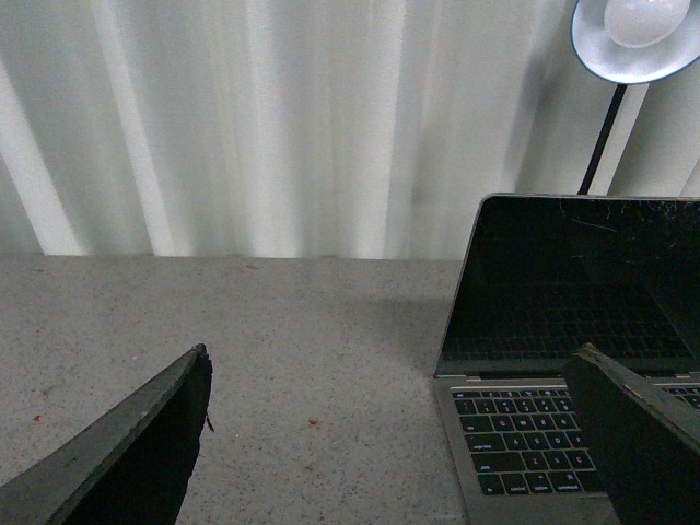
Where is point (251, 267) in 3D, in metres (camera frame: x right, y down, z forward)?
(-0.137, -0.002, 0.603)

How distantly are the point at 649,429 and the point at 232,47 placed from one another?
0.520 meters

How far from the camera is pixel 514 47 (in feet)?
1.615

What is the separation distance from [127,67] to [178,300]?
26.9 centimetres

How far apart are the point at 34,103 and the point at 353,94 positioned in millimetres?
373

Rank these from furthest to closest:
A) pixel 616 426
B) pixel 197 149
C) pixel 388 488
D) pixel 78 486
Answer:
pixel 197 149
pixel 388 488
pixel 616 426
pixel 78 486

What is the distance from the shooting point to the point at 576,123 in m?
0.536

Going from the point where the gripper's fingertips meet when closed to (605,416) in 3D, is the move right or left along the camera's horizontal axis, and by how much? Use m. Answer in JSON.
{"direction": "right", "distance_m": 0.041}

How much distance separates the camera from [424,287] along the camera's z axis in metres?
0.575

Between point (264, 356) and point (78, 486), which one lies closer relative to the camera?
point (78, 486)

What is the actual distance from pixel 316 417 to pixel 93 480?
0.345 meters

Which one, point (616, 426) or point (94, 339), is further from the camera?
point (94, 339)

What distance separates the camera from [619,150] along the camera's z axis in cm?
53.5

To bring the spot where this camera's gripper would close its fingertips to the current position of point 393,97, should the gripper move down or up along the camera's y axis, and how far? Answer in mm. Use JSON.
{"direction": "up", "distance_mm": 221}

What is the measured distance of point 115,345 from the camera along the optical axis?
459 mm

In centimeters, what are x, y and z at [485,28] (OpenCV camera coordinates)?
(15.1, -26.8, 48.3)

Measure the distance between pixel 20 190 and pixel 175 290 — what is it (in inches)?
9.61

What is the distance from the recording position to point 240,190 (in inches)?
22.90

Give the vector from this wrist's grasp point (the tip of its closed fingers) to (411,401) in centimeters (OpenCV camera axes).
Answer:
(4.9, 10.3, 30.8)

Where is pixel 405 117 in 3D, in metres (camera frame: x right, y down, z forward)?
(0.067, -0.183, 0.526)

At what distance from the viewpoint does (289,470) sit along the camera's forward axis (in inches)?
13.55

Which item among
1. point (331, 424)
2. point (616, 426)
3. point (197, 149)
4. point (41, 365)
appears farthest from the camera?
point (197, 149)

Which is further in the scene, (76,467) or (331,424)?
(331,424)

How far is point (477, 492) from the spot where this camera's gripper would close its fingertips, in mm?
284

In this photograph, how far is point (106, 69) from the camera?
0.490 meters

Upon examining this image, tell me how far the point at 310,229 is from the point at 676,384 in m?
0.460

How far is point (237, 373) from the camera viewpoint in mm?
433
